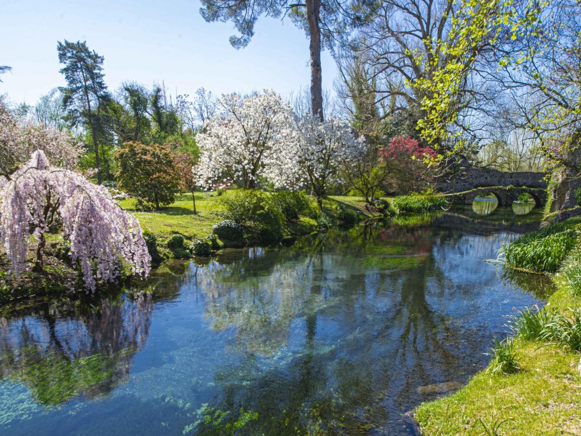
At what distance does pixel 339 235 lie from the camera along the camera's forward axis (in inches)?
822

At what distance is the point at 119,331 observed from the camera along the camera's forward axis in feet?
26.0

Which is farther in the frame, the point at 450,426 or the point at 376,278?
the point at 376,278

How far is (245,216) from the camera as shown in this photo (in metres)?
18.7

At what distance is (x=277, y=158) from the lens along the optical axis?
24.3 metres

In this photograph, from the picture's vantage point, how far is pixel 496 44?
58.8ft

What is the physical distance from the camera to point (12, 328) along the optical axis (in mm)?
7816

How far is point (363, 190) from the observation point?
29344 millimetres

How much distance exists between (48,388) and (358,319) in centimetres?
632

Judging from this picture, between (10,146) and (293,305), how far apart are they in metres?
16.8

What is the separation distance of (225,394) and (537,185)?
126 feet

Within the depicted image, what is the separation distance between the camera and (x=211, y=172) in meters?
22.1

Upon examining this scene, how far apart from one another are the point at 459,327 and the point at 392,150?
77.9 ft

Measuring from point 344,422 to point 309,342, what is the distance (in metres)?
2.56

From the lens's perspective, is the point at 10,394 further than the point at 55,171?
No

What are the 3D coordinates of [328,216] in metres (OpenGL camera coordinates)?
(2.58, 0.11, -24.01)

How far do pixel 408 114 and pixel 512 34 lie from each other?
3082cm

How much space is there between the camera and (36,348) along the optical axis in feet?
23.0

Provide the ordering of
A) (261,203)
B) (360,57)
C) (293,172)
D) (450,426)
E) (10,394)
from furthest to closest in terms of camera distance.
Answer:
(360,57)
(293,172)
(261,203)
(10,394)
(450,426)

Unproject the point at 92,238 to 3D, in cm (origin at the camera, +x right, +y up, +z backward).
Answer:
(-500, -51, -877)

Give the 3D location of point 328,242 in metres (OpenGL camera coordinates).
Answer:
(2.02, -1.32, -18.79)

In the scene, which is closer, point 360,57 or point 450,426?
point 450,426

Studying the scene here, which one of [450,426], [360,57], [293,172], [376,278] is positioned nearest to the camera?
[450,426]
